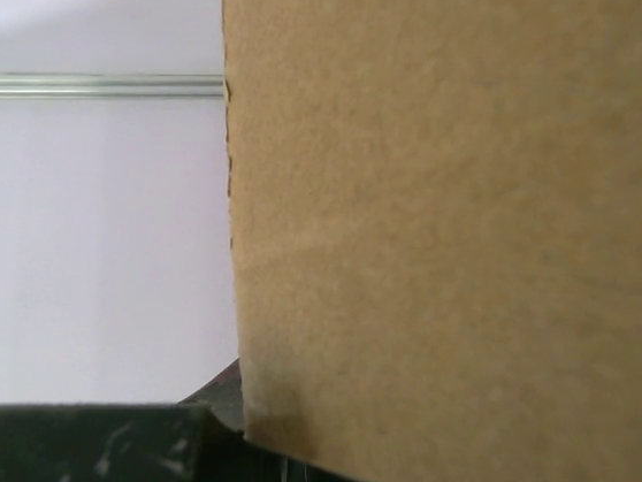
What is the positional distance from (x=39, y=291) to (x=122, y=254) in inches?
5.56

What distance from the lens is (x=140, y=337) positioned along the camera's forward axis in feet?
2.348

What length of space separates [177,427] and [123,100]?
0.854 meters

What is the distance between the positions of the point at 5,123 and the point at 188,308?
0.441m

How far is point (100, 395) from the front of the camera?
693mm

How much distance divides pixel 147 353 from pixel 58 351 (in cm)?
14.0

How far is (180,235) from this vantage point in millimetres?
750

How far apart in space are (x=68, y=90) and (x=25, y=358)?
1.457ft

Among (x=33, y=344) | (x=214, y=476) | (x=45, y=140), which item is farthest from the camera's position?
(x=45, y=140)

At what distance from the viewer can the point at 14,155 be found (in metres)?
0.738

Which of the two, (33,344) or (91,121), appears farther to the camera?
(91,121)

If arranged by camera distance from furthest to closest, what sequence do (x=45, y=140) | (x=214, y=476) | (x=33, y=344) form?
(x=45, y=140) → (x=33, y=344) → (x=214, y=476)

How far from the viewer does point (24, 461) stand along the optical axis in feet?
0.098

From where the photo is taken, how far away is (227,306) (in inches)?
29.10

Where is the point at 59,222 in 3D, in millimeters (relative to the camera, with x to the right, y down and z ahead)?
(-432, -30, 730)

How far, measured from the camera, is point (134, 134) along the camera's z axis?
0.769m

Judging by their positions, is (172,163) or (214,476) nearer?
(214,476)

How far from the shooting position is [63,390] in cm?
68.7

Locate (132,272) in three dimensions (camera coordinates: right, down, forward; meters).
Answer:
(-0.309, 0.051, 0.731)

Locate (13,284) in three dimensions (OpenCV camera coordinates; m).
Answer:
(-0.495, 0.070, 0.704)

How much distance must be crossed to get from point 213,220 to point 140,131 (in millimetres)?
199

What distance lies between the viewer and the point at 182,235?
29.54 inches

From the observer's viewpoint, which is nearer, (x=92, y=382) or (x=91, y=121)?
(x=92, y=382)
